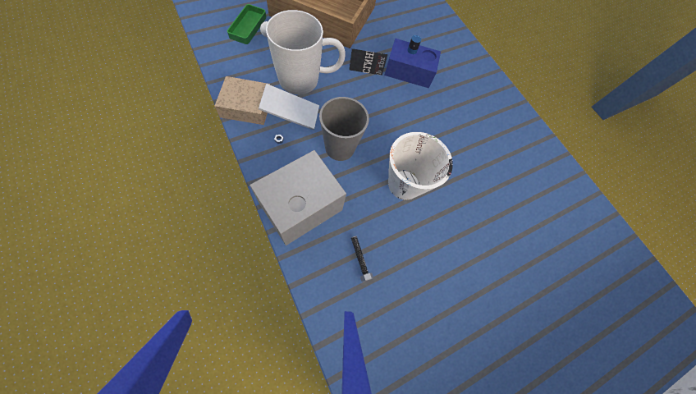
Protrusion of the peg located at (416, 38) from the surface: 2.5 cm
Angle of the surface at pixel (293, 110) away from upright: 70 degrees
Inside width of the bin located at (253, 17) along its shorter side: 3.7 cm
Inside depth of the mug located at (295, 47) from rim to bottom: 9.9 cm
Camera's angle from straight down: 23 degrees
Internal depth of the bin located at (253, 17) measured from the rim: 1.2 cm
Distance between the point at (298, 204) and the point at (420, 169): 20.5 cm
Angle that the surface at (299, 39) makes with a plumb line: 4 degrees
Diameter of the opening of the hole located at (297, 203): 2.2 cm
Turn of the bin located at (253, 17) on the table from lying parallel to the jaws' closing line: 71 degrees
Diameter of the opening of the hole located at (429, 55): 2.7 cm
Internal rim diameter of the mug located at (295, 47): 8.1 cm
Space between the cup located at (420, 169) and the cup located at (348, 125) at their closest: 4.4 cm
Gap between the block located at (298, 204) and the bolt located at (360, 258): 4.4 cm
